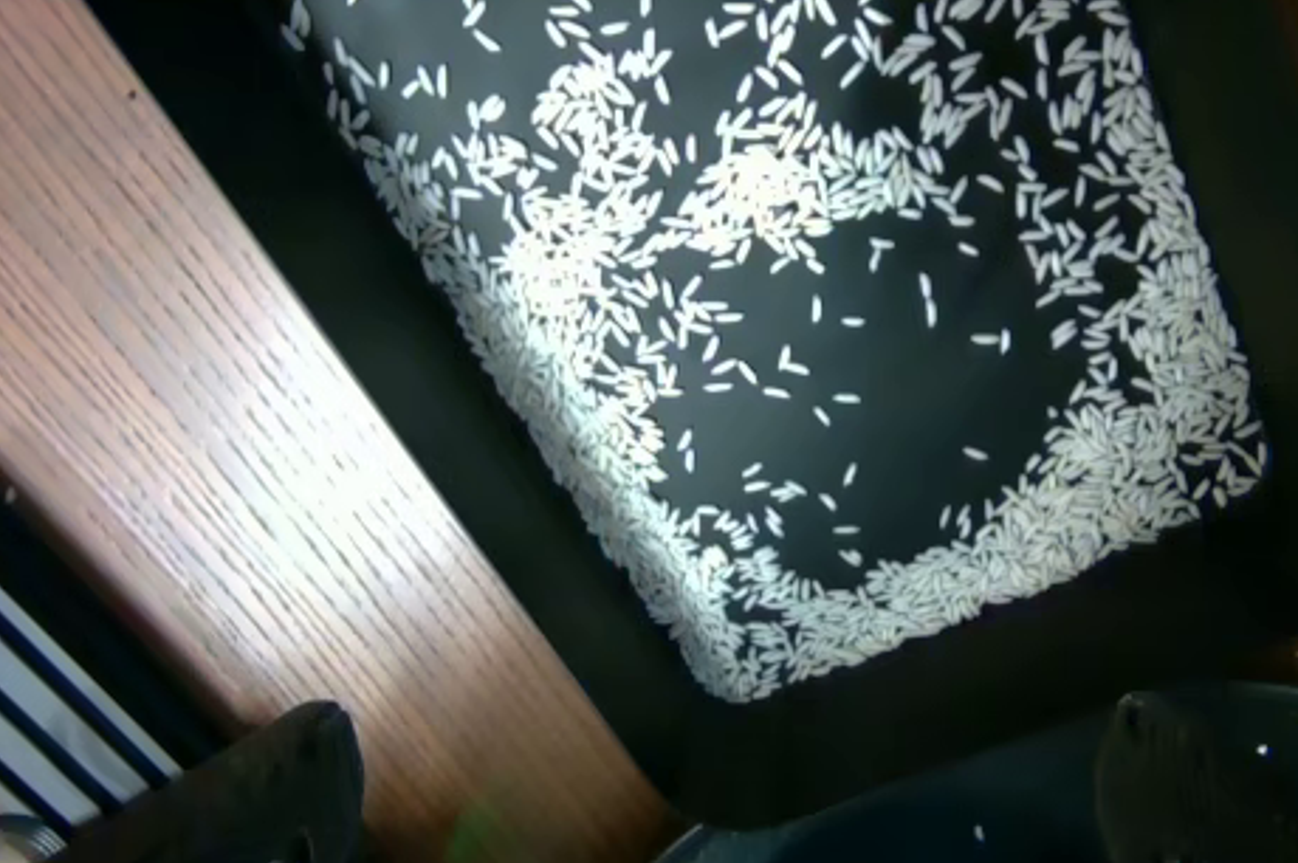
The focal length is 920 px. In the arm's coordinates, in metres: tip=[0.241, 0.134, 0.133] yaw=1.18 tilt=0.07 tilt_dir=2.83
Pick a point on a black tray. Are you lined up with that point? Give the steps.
Black tray: at (1254, 573)
Going straight down, the gripper lands at: (736, 347)
Gap right in the image ≈ 0.129 m
Gap up in the image ≈ -0.053 m
Image right, in the arm's axes = (cos(yaw), sin(yaw)) = (cos(1.18), sin(1.18)) = (0.381, 0.925)
Image up, in the arm's axes = (-sin(yaw), cos(yaw)) = (-0.925, 0.381)
Move = gap right * image right + gap up * image up = 0.129 * (0.381, 0.925) + (-0.053) * (-0.925, 0.381) = (0.098, 0.099) m
Goal = tip + move = (0.241, 0.134) + (0.098, 0.099) = (0.339, 0.233) m
Distance to move = sqrt(0.098^2 + 0.099^2) = 0.139 m
Lined up (within 0.02 m)? 0.139 >= 0.02, so no
